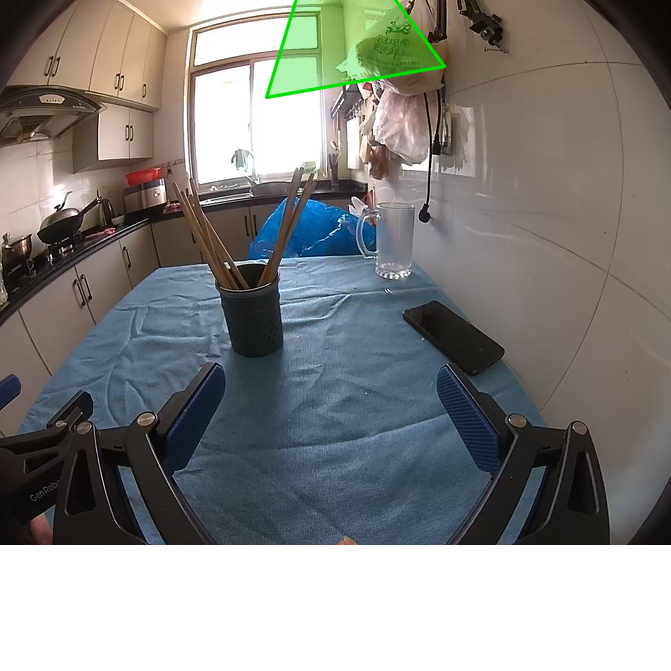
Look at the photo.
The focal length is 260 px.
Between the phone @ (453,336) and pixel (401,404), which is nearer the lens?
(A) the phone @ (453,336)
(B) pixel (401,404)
B
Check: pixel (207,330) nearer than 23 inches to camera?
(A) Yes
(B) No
A
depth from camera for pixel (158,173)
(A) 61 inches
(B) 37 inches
A
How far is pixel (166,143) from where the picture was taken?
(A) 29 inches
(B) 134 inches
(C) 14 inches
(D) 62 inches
D
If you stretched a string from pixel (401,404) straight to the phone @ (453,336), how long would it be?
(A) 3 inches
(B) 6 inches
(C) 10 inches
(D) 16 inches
B
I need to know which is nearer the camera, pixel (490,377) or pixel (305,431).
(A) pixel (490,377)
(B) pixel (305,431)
B
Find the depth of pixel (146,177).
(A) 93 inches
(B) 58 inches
B
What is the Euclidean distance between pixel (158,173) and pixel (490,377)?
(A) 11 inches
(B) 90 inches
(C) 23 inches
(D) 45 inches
B
